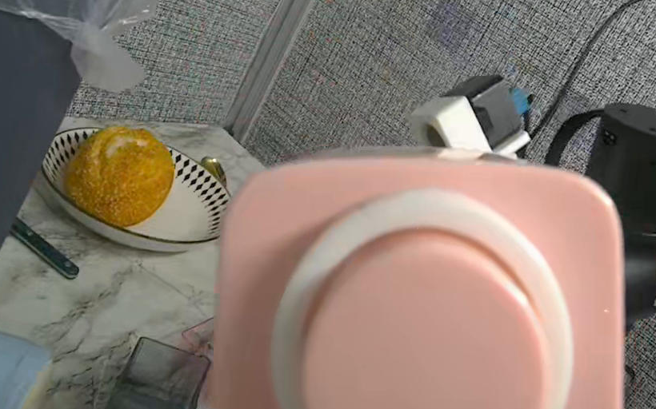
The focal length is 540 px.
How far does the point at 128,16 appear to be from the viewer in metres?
0.34

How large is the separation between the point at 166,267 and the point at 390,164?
20.91 inches

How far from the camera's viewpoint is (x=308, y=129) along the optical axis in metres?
0.94

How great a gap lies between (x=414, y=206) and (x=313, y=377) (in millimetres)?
23

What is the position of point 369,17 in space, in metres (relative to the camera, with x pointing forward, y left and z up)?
(0.857, -0.071, 0.290)

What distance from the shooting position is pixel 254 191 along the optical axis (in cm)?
7.5

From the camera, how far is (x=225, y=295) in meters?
0.08

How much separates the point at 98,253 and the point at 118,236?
0.077 ft

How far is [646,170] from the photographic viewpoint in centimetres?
26.3

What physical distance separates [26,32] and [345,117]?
0.63 metres

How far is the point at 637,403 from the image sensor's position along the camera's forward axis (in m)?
0.69

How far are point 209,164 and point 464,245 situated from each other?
2.288ft

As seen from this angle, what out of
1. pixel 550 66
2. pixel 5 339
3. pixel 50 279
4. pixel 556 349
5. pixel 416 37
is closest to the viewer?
pixel 556 349

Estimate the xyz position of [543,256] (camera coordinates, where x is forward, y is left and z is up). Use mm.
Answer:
(70, -29, -6)

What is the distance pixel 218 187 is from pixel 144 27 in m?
0.25

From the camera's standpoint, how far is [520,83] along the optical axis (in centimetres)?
73.9

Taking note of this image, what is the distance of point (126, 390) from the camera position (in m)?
0.43

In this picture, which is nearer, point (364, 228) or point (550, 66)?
point (364, 228)

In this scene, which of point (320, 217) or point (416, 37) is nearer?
point (320, 217)

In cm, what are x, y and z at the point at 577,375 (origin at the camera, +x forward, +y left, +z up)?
(7.1, -3.4, -2.2)

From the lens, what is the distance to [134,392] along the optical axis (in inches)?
17.25

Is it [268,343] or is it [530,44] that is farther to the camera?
[530,44]

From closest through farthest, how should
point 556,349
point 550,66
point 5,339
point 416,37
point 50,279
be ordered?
point 556,349
point 5,339
point 50,279
point 550,66
point 416,37
